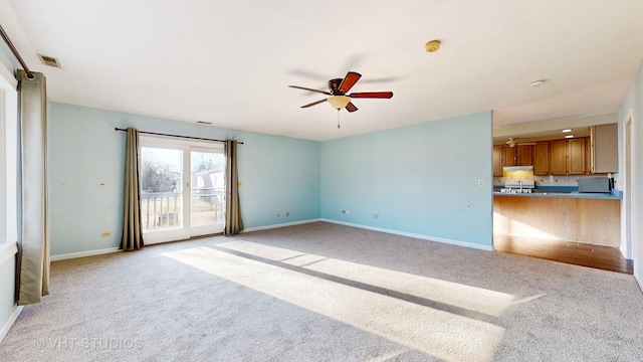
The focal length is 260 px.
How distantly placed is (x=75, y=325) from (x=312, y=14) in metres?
3.27

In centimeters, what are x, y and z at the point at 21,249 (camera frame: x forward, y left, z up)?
(241, 278, -64)

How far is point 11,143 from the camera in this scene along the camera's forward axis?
7.93 feet

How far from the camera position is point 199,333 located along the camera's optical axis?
2.14 metres

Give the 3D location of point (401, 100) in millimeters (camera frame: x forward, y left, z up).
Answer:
(3953, -1214, 1230)

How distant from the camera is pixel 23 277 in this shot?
2.41 metres

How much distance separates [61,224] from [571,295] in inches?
275

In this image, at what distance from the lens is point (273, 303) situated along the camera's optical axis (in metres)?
2.65

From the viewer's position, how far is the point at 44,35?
222 cm

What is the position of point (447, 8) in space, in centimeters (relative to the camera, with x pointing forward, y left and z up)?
(188, -91, 125)

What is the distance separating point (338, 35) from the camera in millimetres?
2215

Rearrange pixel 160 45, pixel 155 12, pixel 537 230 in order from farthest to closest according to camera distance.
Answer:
1. pixel 537 230
2. pixel 160 45
3. pixel 155 12

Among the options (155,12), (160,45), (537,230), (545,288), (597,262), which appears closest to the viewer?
(155,12)

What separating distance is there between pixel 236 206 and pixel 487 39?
17.6ft

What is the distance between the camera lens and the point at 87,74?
9.97ft

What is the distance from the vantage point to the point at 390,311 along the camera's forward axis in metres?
2.48

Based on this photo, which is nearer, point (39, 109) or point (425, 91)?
point (39, 109)

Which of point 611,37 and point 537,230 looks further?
point 537,230

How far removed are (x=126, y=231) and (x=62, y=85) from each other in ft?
8.05

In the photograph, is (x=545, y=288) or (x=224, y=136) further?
(x=224, y=136)

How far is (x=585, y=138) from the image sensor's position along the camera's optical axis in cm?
628

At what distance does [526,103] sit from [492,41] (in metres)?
2.46

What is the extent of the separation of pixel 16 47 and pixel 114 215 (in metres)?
2.99
